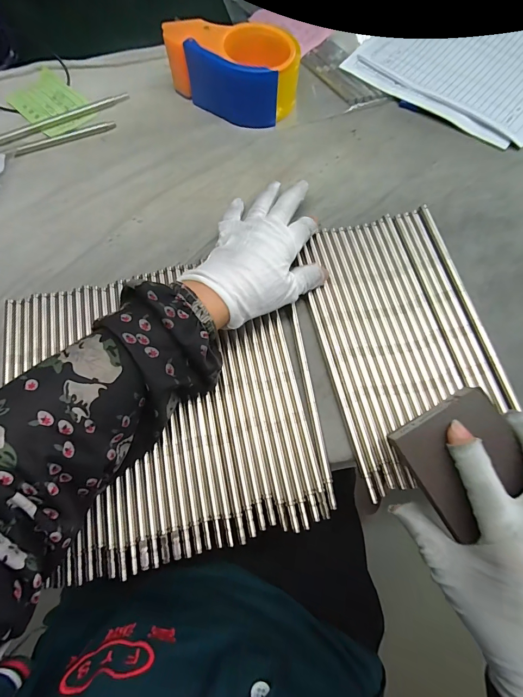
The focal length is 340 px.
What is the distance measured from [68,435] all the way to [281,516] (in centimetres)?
15.8

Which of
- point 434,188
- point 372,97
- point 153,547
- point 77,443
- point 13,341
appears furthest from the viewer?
point 372,97

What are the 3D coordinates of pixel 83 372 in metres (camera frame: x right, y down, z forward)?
(-0.104, 0.014, 0.199)

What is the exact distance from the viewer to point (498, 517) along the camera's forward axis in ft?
0.639

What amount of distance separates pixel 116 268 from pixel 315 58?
35.2cm

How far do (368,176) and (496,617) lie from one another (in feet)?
1.224

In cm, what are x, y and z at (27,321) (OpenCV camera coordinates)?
(-21.6, -2.5, 31.4)

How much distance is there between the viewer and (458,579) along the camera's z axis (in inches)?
8.30

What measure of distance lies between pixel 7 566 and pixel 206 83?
44.9cm

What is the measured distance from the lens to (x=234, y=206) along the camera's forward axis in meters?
0.334

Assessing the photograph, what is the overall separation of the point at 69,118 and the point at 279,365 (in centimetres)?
39.3

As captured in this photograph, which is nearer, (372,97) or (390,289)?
(390,289)

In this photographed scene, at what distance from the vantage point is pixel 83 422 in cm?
19.4

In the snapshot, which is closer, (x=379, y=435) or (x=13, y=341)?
(x=379, y=435)

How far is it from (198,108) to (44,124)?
18.1 centimetres

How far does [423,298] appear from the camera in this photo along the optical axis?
305mm

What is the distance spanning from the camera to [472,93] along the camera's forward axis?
38.3 centimetres

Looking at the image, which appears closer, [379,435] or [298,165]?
[379,435]

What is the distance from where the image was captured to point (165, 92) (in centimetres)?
40.8

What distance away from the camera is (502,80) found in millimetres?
384

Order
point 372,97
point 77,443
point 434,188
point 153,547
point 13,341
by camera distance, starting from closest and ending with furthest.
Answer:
point 77,443
point 153,547
point 13,341
point 434,188
point 372,97

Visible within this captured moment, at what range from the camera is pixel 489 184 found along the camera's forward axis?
0.351m

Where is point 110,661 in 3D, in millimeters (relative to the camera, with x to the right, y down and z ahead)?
(-82, 169, 183)
